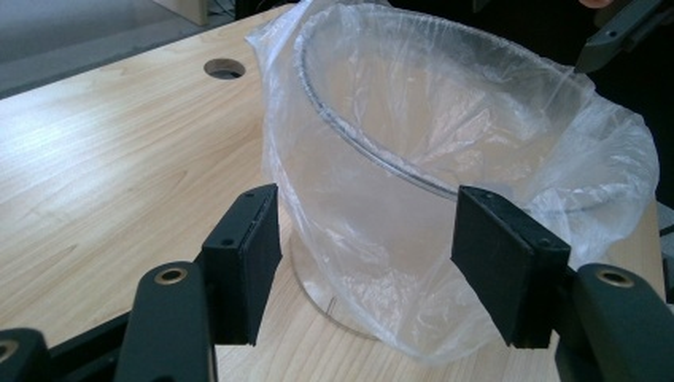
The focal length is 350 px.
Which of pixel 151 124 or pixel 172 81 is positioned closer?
pixel 151 124

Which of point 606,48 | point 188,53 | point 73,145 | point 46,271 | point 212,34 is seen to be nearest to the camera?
point 606,48

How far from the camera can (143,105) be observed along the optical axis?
0.350 meters

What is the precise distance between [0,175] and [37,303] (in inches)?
4.84

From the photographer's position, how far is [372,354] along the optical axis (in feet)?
0.755

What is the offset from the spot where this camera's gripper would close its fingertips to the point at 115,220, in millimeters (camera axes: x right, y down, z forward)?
(-177, 15, 146)

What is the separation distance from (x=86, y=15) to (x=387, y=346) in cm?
214.8

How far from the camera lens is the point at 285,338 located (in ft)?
0.744

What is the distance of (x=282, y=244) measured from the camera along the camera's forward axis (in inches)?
10.78

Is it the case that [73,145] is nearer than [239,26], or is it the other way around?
[73,145]

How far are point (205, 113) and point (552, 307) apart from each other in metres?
0.360

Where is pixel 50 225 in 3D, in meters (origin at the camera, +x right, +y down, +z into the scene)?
(-0.207, 0.025, 0.247)

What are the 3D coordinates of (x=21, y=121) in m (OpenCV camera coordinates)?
(-0.282, -0.062, 0.306)

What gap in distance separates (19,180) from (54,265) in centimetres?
8.9

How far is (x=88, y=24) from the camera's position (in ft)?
5.335

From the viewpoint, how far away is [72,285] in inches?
8.78

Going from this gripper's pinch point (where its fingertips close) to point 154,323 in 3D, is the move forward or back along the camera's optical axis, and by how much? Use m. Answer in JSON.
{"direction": "back", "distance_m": 0.060}

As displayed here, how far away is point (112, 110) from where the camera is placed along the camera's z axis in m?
0.338

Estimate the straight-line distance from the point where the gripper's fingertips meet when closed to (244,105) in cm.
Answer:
30.8

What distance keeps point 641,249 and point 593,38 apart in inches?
11.57

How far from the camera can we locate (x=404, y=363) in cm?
23.0

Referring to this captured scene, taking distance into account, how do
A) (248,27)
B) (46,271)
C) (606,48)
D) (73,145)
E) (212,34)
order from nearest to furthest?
(606,48) < (46,271) < (73,145) < (212,34) < (248,27)

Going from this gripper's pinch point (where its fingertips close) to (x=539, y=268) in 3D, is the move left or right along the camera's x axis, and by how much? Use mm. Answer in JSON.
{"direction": "right", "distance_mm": 29}

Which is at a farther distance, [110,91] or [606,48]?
[110,91]

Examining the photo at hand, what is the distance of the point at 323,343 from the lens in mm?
229

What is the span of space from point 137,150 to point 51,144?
0.069 meters

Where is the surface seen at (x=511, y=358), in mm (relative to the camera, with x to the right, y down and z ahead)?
(126, 121, 247)
